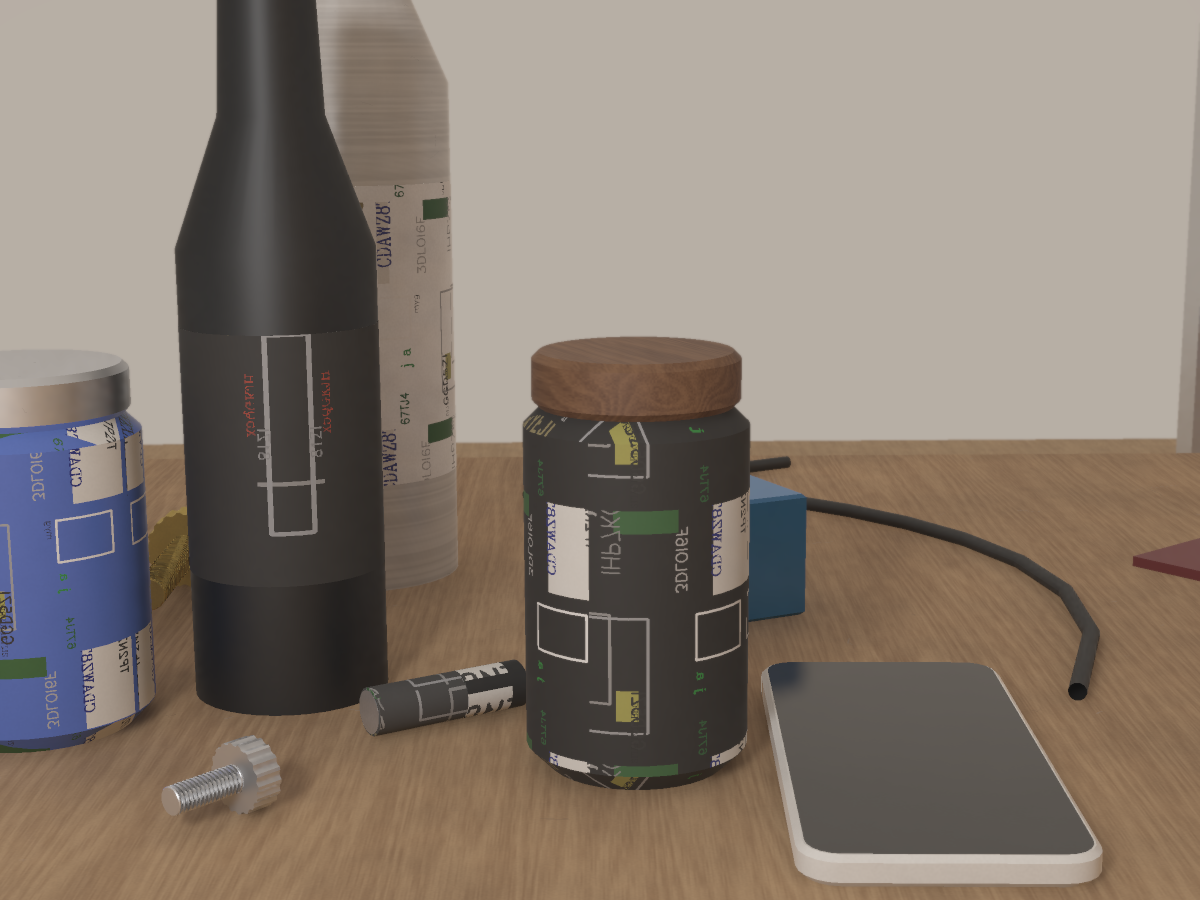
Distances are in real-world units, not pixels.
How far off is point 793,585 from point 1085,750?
15.3 cm

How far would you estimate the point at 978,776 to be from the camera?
490 mm

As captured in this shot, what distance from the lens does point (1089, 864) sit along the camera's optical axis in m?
0.441

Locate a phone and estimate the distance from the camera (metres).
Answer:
(919, 779), 0.488 metres

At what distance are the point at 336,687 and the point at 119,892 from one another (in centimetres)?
13.5

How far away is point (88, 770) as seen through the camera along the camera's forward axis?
20.50 inches

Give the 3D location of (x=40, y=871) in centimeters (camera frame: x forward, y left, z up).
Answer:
(45.4, 13.5, -10.2)

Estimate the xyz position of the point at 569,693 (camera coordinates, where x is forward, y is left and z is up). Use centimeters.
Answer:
(49.9, 0.8, -6.5)

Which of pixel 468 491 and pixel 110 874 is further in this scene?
pixel 468 491

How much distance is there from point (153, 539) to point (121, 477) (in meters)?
0.175

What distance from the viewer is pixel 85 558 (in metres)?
0.527

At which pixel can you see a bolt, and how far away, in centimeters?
[230, 780], 48.3 centimeters

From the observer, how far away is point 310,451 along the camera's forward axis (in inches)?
21.71

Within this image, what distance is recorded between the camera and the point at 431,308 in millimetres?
696

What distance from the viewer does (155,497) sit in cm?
86.1

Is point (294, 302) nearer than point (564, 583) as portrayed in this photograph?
No

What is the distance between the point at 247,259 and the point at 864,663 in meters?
0.225

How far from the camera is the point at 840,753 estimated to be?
50.7 centimetres

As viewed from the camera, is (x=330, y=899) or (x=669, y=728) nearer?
(x=330, y=899)
